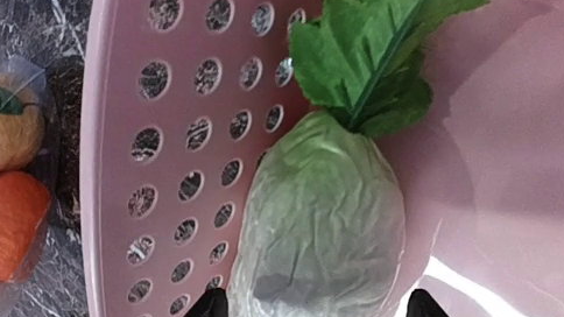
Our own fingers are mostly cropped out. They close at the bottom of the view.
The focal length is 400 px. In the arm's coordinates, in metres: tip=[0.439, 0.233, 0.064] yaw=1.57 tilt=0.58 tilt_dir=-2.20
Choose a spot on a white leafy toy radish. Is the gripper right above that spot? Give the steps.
White leafy toy radish: at (324, 234)
Going straight down, the gripper lands at: (316, 309)
Gap right in the picture: about 0.002 m
Gap up in the picture: about 0.022 m
Picture right, in the arm's axes = (cos(yaw), sin(yaw)) = (cos(1.57), sin(1.57)) = (0.001, 1.000)
Picture up, in the arm's axes = (-sin(yaw), cos(yaw)) = (-1.000, 0.001)
Move = gap right * picture right + gap up * picture up = 0.002 * (0.001, 1.000) + 0.022 * (-1.000, 0.001) = (-0.022, 0.002) m
New position = tip + move = (0.439, 0.233) + (-0.022, 0.002) = (0.417, 0.235) m
Distance to move = sqrt((-0.022)^2 + 0.002^2) = 0.022 m
Lined up (within 0.02 m)? 0.022 >= 0.02, so no
